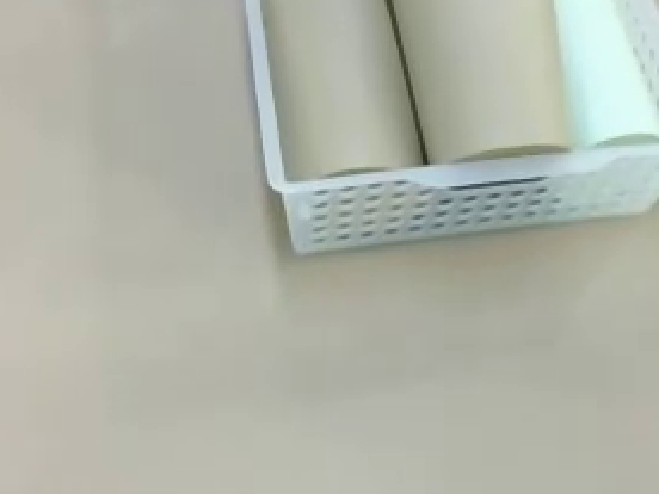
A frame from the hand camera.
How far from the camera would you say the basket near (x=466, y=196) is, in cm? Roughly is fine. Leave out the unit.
39
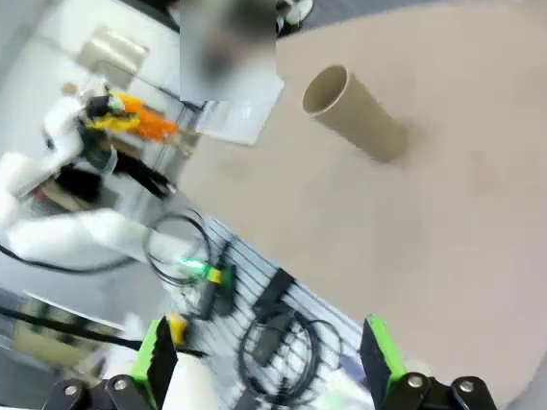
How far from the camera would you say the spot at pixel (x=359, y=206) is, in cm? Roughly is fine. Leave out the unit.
54
